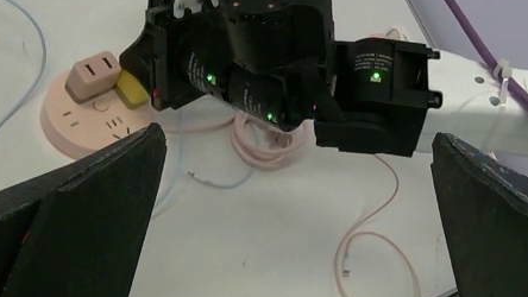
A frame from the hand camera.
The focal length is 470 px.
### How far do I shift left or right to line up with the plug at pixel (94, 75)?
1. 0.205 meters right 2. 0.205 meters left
2

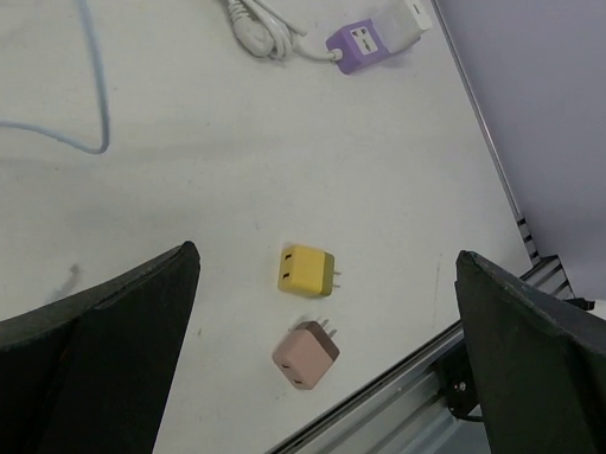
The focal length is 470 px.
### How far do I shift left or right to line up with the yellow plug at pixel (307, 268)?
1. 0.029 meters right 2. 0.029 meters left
2

